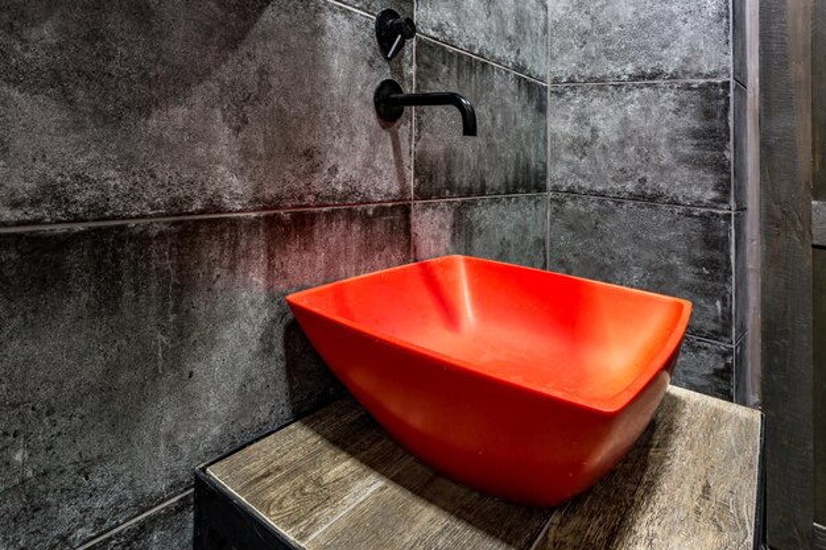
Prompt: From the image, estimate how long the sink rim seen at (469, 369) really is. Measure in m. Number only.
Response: 0.365

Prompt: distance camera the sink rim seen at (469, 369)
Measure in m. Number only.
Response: 0.509

